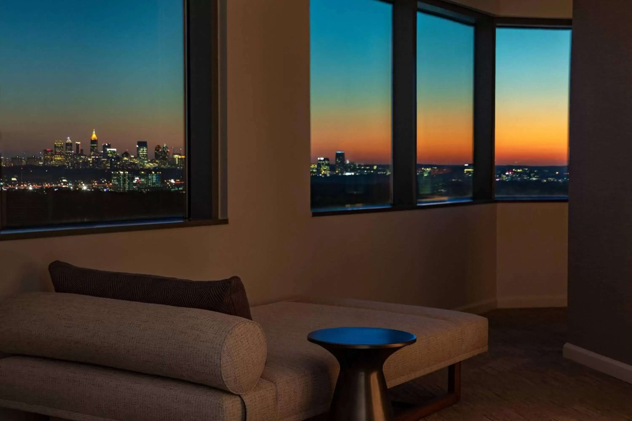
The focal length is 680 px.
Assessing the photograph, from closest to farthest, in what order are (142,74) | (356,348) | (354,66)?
(356,348) → (142,74) → (354,66)

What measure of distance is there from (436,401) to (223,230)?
4.52 feet

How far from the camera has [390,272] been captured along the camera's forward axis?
4742 mm

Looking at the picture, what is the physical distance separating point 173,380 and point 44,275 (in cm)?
99

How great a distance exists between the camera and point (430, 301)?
5.12 meters

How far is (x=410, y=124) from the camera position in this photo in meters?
5.08

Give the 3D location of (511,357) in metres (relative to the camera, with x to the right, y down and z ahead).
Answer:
(1.19, 0.90, 4.14)

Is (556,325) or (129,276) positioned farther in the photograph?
(556,325)

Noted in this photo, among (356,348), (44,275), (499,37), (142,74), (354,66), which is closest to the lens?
(356,348)

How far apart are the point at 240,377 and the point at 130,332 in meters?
0.40

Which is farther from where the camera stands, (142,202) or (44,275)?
(142,202)

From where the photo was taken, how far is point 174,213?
3631mm

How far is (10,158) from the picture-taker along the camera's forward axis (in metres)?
2.95

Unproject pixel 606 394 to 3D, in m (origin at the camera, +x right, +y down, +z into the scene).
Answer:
(1.48, 0.94, 3.46)

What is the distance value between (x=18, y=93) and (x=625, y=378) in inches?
132

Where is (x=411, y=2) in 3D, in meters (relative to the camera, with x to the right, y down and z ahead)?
(0.70, -1.52, 4.98)

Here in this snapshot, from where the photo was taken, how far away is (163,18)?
3549 millimetres

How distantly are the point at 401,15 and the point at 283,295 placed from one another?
234 centimetres

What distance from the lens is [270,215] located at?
387cm

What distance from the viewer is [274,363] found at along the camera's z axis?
2.42 meters

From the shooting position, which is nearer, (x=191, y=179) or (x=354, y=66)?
(x=191, y=179)

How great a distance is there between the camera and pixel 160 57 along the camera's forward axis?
3.54 metres

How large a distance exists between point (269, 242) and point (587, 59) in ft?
6.89
